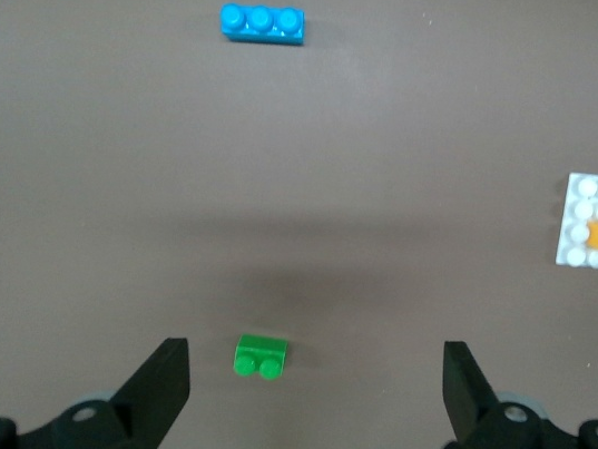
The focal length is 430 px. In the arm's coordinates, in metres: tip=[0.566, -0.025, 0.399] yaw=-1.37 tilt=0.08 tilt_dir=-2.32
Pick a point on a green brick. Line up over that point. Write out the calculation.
Green brick: at (258, 353)
Spot straight below the gripper: (322, 187)
Gap right in the picture: about -0.088 m
Gap up in the picture: about -0.206 m
Picture right, in the arm's axes = (cos(yaw), sin(yaw)) = (cos(-1.37), sin(-1.37)) = (0.199, -0.980)
Picture up, in the arm's axes = (-sin(yaw), cos(yaw)) = (0.980, 0.199)
Move = gap right * picture right + gap up * picture up = -0.088 * (0.199, -0.980) + (-0.206) * (0.980, 0.199) = (-0.219, 0.045) m
Goal = tip + move = (0.566, -0.025) + (-0.219, 0.045) = (0.347, 0.020) m
Length of the move = sqrt((-0.219)^2 + 0.045^2) = 0.224 m
Lined up to begin with (within 0.02 m)? 0.224 >= 0.02, so no
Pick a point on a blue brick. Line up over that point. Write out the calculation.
Blue brick: at (248, 25)
Spot straight below the gripper: (322, 187)
Gap right in the picture: about -0.078 m
Gap up in the picture: about 0.195 m
Picture right, in the arm's axes = (cos(yaw), sin(yaw)) = (cos(-1.37), sin(-1.37)) = (0.199, -0.980)
Picture up, in the arm's axes = (-sin(yaw), cos(yaw)) = (0.980, 0.199)
Move = gap right * picture right + gap up * picture up = -0.078 * (0.199, -0.980) + 0.195 * (0.980, 0.199) = (0.176, 0.115) m
Goal = tip + move = (0.566, -0.025) + (0.176, 0.115) = (0.742, 0.090) m
Length of the move = sqrt(0.176^2 + 0.115^2) = 0.210 m
Lined up to begin with (within 0.02 m)? 0.210 >= 0.02, so no
